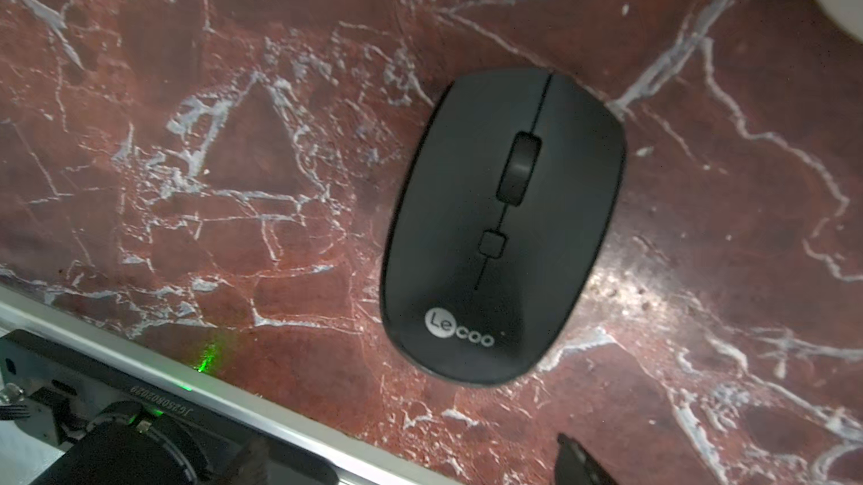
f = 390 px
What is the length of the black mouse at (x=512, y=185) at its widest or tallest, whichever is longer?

It's 0.084 m long.

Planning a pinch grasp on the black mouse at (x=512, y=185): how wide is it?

Around 0.054 m across.

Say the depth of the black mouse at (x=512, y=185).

Approximately 0.098 m.

